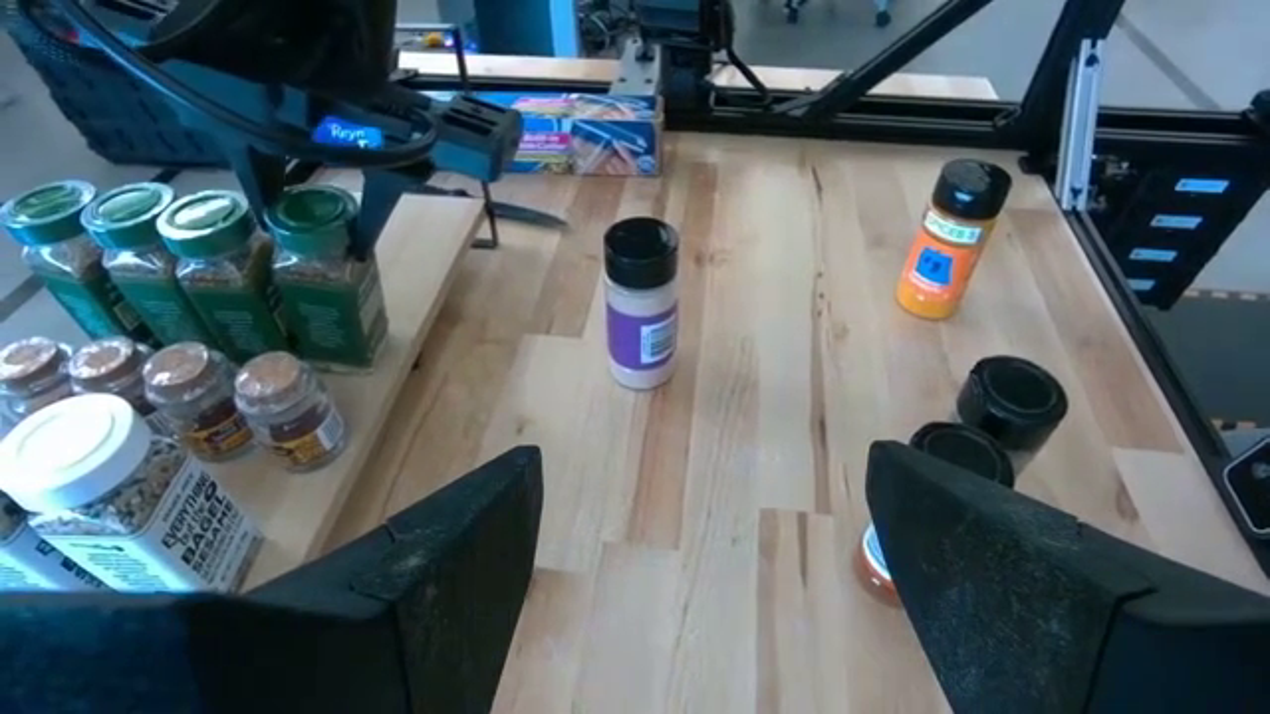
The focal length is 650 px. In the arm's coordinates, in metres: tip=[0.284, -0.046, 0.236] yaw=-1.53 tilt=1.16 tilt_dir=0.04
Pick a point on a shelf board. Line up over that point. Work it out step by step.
Shelf board: at (429, 237)
Spot straight below the gripper: below the picture
Gap right in the picture ≈ -0.173 m
Gap up in the picture ≈ 0.360 m
Picture right, in the arm's axes = (cos(yaw), sin(yaw)) = (cos(-1.53), sin(-1.53)) = (0.041, -0.999)
Picture up, in the arm's axes = (-sin(yaw), cos(yaw)) = (0.999, 0.041)
Move = gap right * picture right + gap up * picture up = -0.173 * (0.041, -0.999) + 0.360 * (0.999, 0.041) = (0.353, 0.188) m
Goal = tip + move = (0.284, -0.046) + (0.353, 0.188) = (0.637, 0.142) m
Distance to move = sqrt(0.353^2 + 0.188^2) = 0.400 m
Already lined up (within 0.02 m)? 0.400 >= 0.02, so no
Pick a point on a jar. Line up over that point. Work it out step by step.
Jar: at (326, 288)
Spot straight below the gripper: below the picture
Gap right in the picture ≈ -0.179 m
Gap up in the picture ≈ 0.208 m
Picture right, in the arm's axes = (cos(yaw), sin(yaw)) = (cos(-1.53), sin(-1.53)) = (0.041, -0.999)
Picture up, in the arm's axes = (-sin(yaw), cos(yaw)) = (0.999, 0.041)
Move = gap right * picture right + gap up * picture up = -0.179 * (0.041, -0.999) + 0.208 * (0.999, 0.041) = (0.200, 0.187) m
Goal = tip + move = (0.284, -0.046) + (0.200, 0.187) = (0.484, 0.141) m
Distance to move = sqrt(0.200^2 + 0.187^2) = 0.274 m
Already lined up (within 0.02 m)? 0.274 >= 0.02, so no
